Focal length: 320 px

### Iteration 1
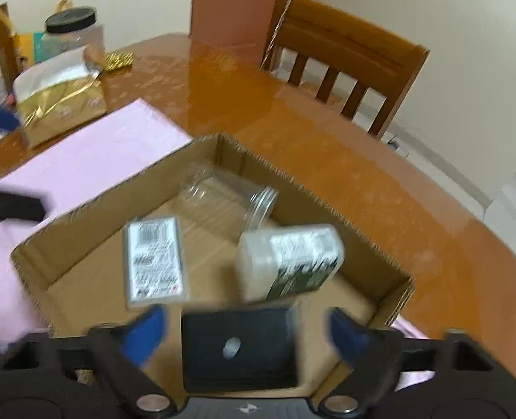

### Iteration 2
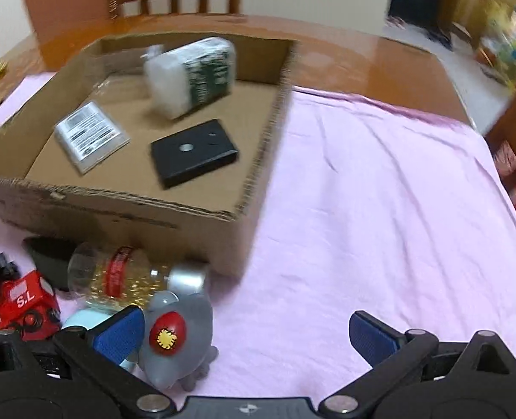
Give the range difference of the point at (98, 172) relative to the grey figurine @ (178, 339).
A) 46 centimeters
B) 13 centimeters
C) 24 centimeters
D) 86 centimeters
B
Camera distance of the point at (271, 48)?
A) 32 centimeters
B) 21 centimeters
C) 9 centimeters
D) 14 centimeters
A
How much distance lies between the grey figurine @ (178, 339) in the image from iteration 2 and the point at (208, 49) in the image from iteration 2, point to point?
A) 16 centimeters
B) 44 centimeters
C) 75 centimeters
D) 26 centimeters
D
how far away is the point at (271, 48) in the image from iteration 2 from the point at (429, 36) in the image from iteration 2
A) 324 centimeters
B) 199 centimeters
A
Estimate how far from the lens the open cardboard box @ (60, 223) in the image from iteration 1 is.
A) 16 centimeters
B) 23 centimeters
B
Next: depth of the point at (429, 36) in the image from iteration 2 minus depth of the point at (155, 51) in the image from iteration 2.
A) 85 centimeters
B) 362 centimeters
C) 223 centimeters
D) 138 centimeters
C
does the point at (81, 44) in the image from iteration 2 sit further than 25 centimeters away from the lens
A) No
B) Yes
B
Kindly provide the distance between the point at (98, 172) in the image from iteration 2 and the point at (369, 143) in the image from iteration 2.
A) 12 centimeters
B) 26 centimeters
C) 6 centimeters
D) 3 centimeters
B
